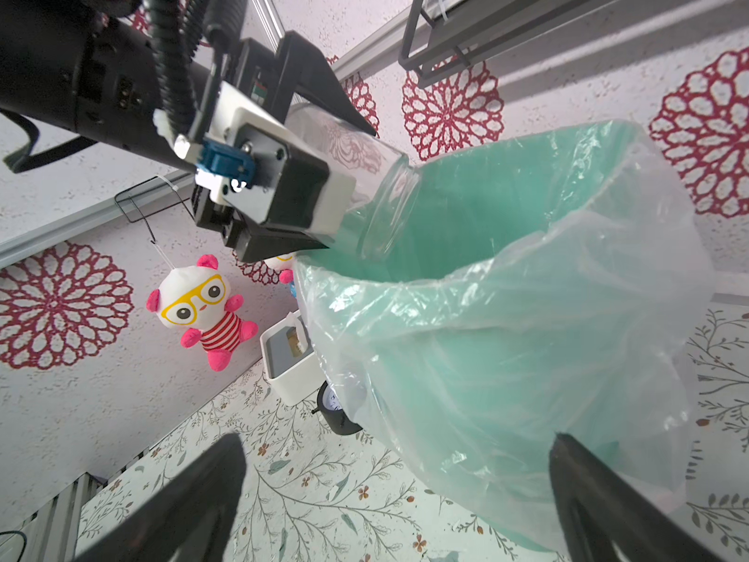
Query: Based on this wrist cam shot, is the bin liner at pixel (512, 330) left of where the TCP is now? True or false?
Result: False
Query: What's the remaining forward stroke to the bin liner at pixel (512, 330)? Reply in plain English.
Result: The approach-axis offset between the TCP and the bin liner at pixel (512, 330) is 4.3 centimetres.
